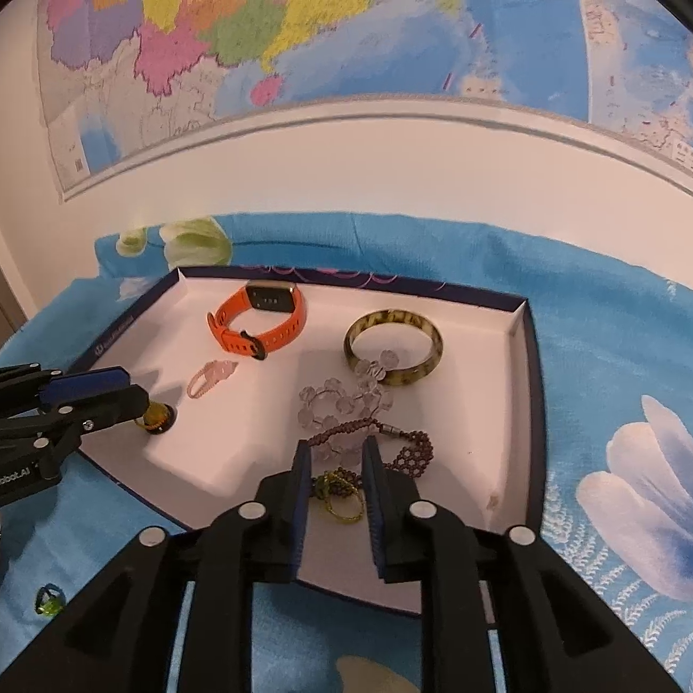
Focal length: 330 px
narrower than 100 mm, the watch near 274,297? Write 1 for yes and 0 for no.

1

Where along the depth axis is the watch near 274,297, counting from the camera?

235 mm.

